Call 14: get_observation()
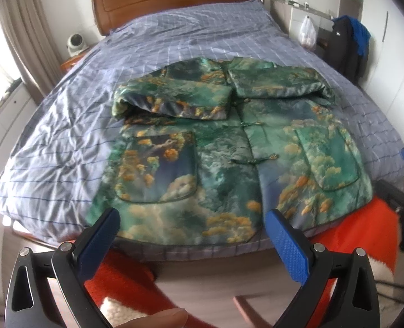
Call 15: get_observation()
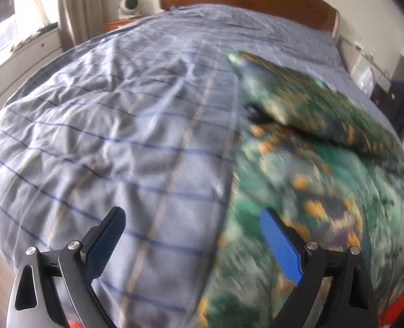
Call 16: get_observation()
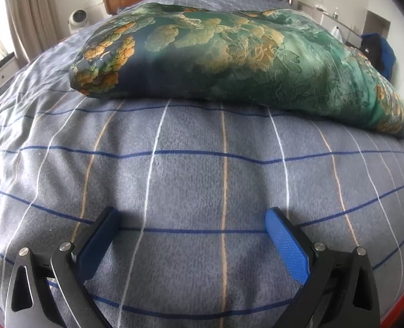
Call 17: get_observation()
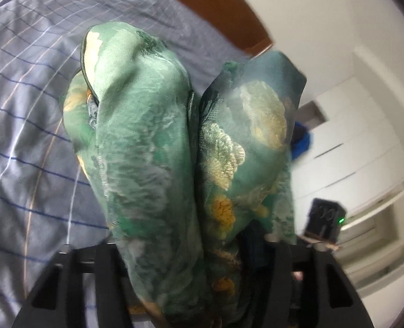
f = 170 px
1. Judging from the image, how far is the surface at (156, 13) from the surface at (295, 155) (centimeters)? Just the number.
198.4
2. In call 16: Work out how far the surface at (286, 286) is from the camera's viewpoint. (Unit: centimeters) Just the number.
7.2
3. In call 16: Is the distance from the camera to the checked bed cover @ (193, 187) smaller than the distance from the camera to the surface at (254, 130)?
Yep.
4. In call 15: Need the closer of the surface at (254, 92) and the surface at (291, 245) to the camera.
surface at (291, 245)
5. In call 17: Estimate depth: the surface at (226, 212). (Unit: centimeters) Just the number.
8.1
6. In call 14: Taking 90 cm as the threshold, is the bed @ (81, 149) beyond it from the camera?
Nope.
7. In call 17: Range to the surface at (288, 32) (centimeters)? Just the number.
131.0
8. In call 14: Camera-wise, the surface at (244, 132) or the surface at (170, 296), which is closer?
surface at (244, 132)
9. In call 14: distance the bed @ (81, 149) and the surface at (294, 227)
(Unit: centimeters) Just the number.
49.0
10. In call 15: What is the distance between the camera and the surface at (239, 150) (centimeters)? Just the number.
18.4
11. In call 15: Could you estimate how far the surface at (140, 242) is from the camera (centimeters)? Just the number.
12.5
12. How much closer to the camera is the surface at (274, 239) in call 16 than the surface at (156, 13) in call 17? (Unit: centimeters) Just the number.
57.7
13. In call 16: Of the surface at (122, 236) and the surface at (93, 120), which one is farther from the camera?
surface at (93, 120)
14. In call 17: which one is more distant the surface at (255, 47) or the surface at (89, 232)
surface at (255, 47)
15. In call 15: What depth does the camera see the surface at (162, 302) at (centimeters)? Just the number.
9.8
